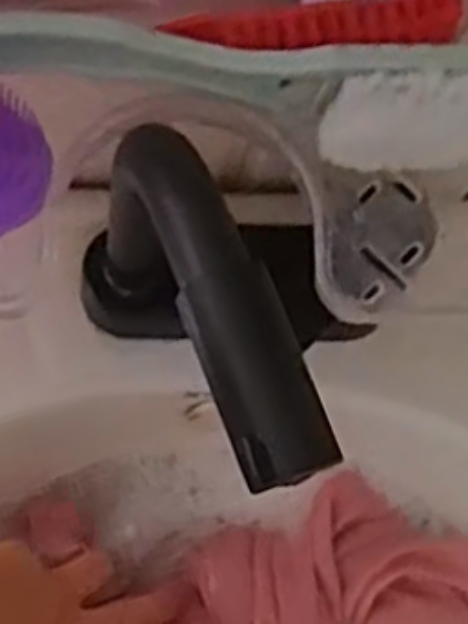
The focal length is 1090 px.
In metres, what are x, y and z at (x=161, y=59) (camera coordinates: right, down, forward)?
(-0.024, -0.081, 0.360)

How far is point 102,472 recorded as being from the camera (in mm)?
573

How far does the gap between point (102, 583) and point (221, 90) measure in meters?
0.269

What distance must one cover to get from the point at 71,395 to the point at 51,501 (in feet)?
0.287

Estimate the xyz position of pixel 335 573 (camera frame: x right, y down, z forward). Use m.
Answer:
(0.052, 0.134, 0.557)

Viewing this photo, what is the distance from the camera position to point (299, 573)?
0.547 meters

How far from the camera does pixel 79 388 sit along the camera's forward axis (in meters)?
0.512

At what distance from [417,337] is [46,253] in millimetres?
181

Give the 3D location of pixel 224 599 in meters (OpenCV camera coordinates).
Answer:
(-0.005, 0.147, 0.551)

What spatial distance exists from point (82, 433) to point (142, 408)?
36 mm

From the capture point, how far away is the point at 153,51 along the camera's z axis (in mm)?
357

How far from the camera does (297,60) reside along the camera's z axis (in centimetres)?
35.7

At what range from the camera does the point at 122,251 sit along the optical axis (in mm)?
474

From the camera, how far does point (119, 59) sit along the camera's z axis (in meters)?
0.360

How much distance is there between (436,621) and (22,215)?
1.010 feet

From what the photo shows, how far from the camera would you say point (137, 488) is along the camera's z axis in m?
0.576

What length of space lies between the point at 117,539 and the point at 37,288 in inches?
5.88

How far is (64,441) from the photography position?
0.540 meters
